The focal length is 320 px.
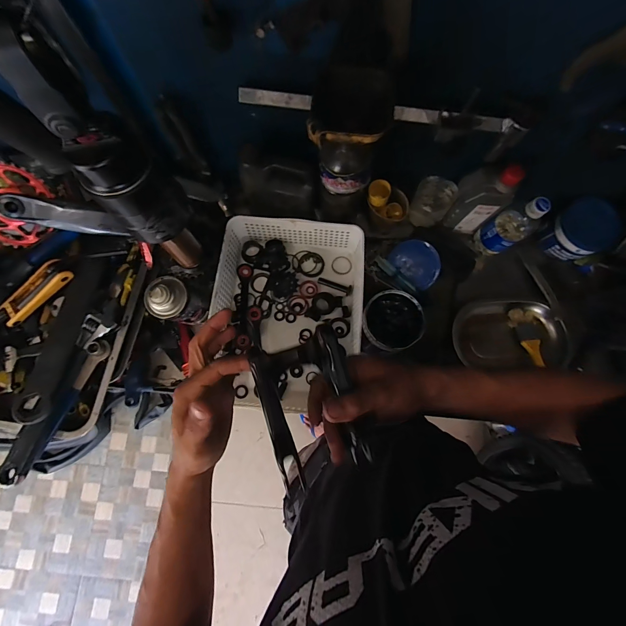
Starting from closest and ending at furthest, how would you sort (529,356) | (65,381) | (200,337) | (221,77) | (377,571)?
(377,571), (200,337), (221,77), (65,381), (529,356)

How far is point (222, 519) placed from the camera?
1.309 meters

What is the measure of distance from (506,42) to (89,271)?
67.3 centimetres

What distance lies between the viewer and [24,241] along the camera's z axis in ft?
1.724

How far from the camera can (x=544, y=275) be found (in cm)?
63.8

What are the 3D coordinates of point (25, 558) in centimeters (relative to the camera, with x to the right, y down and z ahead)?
(-114.2, 97.5, 128.0)

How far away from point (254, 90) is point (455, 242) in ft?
1.469

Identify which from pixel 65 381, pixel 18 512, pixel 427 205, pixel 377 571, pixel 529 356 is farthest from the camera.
pixel 18 512

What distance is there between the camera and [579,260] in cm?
64.7

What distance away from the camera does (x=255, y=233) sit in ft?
2.008

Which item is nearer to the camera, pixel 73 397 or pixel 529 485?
pixel 529 485

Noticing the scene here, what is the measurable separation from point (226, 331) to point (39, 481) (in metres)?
1.578

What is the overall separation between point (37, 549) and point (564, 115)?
2050mm

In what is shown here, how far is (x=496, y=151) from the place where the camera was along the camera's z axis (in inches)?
19.20

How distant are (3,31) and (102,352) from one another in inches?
18.40

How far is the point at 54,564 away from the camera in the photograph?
126.0 cm

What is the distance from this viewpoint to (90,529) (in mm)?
1287

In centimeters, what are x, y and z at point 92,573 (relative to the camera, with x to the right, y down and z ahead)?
(-85.4, 100.7, 124.6)

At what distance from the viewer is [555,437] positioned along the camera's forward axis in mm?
391

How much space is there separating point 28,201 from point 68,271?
0.379 feet

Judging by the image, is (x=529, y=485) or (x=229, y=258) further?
(x=229, y=258)

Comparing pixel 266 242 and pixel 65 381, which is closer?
pixel 65 381

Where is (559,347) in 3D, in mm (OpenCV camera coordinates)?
(467, 66, 610)
